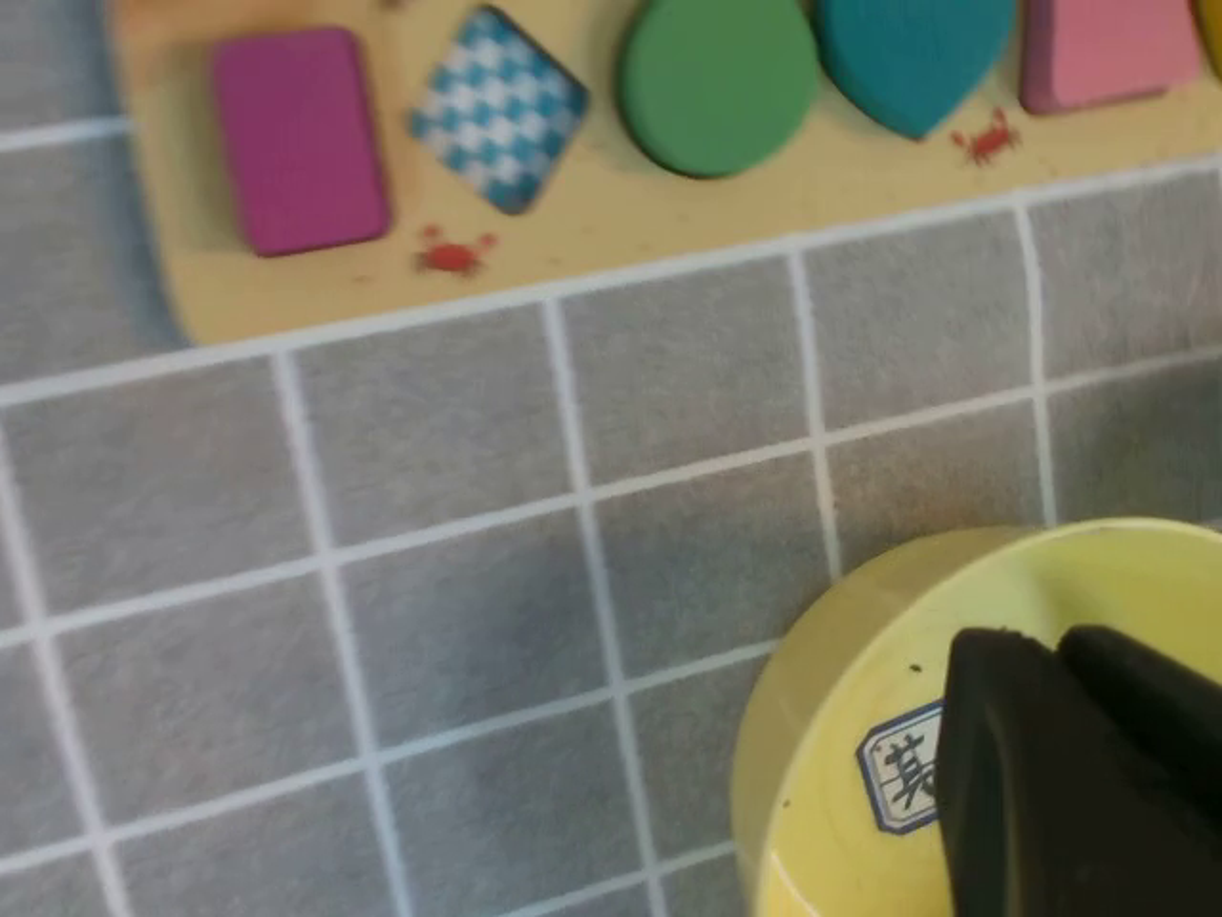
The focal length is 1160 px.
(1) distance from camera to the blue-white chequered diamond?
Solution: 0.196m
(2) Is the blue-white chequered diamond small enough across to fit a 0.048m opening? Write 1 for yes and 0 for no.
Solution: 1
